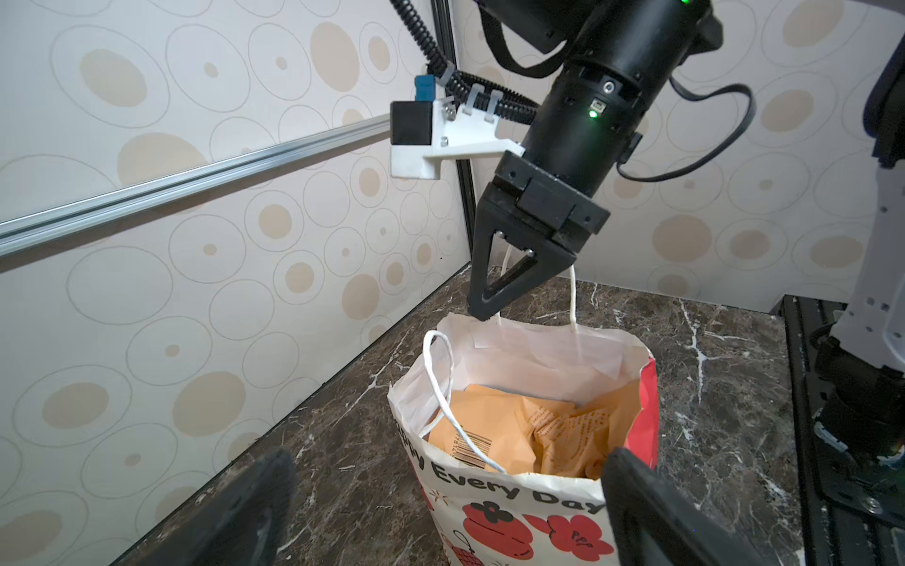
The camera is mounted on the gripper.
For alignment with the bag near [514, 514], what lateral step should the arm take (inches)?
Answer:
right by 1.8in
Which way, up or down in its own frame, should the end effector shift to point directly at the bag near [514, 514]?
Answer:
down
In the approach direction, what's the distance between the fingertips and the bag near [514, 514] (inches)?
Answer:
2.6in
